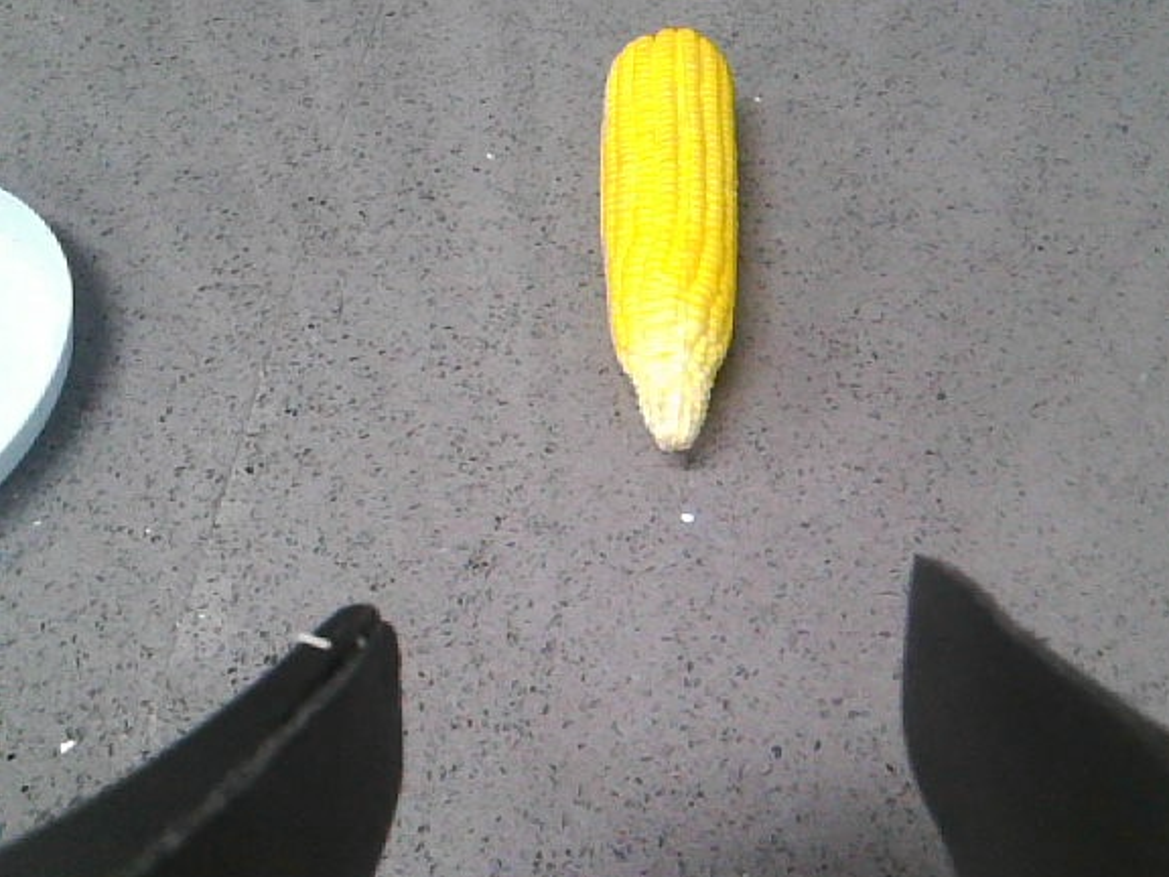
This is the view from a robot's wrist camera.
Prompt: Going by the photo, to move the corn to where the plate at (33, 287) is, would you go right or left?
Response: left

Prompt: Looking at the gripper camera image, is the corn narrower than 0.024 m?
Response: no

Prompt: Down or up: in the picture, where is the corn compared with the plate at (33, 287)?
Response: up

